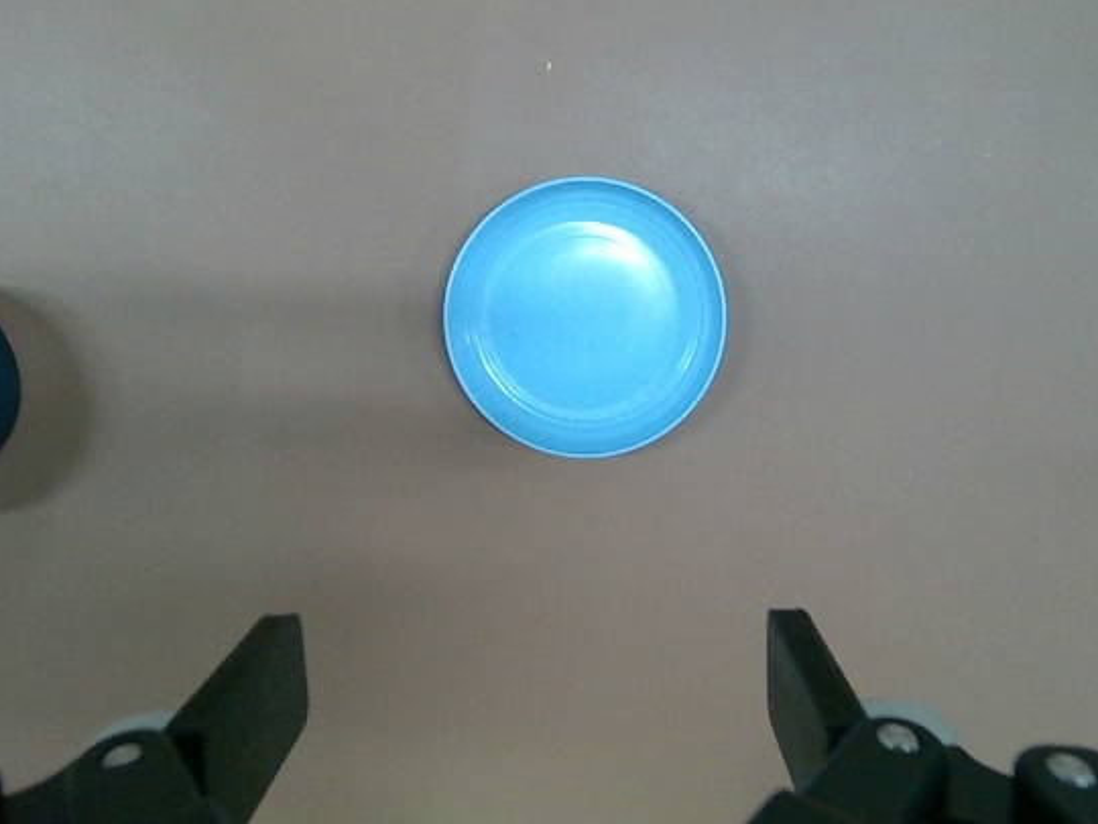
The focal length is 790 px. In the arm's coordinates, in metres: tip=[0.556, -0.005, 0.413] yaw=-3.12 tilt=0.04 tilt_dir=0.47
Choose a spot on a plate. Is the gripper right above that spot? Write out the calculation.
Plate: at (586, 306)
Spot straight below the gripper: (589, 345)
Offset right in the image ≈ -0.001 m
Offset up in the image ≈ 0.028 m
Image right, in the arm's axes = (cos(yaw), sin(yaw)) = (cos(-3.12), sin(-3.12)) = (-1.000, -0.022)
Image up, in the arm's axes = (-sin(yaw), cos(yaw)) = (0.022, -1.000)
Move = offset right × image right + offset up × image up = -0.001 × (-1.000, -0.022) + 0.028 × (0.022, -1.000) = (0.002, -0.028) m
Goal = tip + move = (0.556, -0.005) + (0.002, -0.028) = (0.558, -0.033) m
Length of the move = √(0.002² + (-0.028)²) = 0.028 m
Lined up (within 0.02 m)? 0.028 ≥ 0.02, so no
